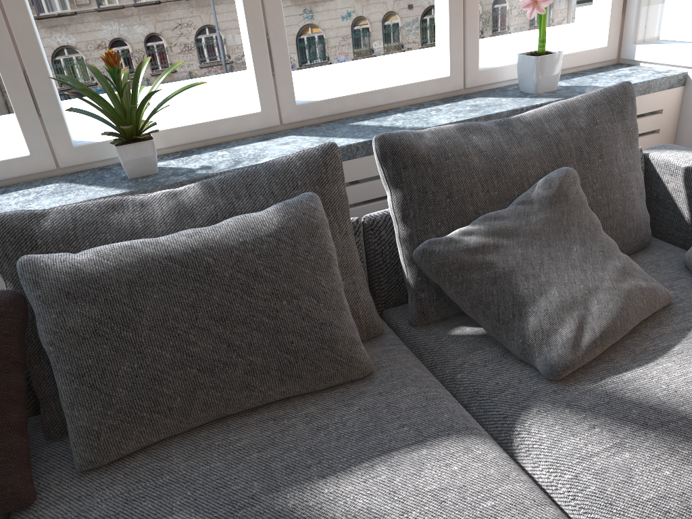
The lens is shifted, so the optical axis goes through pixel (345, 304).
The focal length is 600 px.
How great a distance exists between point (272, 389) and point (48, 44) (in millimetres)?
56968

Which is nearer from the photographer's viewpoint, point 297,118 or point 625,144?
point 625,144

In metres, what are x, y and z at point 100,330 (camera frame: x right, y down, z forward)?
(-0.48, 0.05, 1.17)

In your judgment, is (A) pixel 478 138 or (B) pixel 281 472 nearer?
(B) pixel 281 472

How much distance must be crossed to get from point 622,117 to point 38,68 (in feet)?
5.32

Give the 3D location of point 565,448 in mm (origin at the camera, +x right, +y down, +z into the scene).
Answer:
(419, 274, 1138)

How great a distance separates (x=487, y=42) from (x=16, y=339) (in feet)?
162

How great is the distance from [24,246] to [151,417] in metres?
0.45

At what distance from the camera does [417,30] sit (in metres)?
46.5

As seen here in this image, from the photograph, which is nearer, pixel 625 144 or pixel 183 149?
pixel 625 144

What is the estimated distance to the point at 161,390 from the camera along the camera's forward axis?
1.20 meters

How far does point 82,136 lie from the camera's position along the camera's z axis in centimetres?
4509

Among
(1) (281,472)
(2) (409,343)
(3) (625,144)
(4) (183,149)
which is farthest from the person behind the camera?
(4) (183,149)

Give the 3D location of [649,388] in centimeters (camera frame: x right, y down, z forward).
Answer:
(63, 17, 124)

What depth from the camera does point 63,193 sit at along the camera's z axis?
1.60m

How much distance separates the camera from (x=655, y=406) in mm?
1193

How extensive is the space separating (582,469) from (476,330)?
481 millimetres

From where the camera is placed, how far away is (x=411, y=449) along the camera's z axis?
116 centimetres

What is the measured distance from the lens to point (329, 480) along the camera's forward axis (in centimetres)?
111

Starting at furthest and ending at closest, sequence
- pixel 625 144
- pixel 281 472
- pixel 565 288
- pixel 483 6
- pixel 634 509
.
pixel 483 6 → pixel 625 144 → pixel 565 288 → pixel 281 472 → pixel 634 509

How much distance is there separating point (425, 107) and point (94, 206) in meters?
1.18

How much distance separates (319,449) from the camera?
118cm

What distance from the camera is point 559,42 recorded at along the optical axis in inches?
1617
